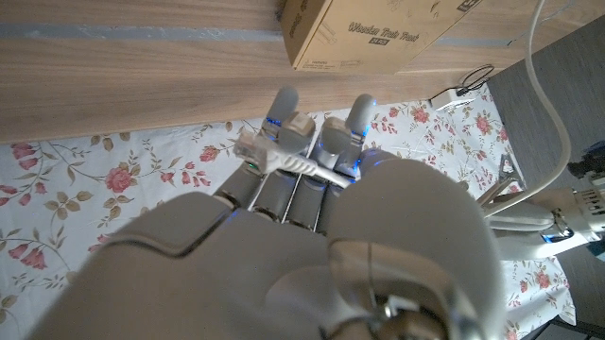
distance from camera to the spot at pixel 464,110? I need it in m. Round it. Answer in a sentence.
The distance between the lens and the spot at pixel 464,110 is 0.87 m.
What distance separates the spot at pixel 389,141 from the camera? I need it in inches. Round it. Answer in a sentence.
From the lens, the spot at pixel 389,141 is about 27 in away.
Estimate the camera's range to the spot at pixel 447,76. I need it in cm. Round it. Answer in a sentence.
The camera is separated from the spot at pixel 447,76 by 64 cm.
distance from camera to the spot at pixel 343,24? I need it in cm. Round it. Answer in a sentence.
Seen from the camera, the spot at pixel 343,24 lies at a depth of 22 cm.
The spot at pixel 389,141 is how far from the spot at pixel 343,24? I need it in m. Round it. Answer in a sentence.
The spot at pixel 343,24 and the spot at pixel 389,141 sit about 0.53 m from each other.
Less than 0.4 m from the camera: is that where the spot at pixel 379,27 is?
Yes
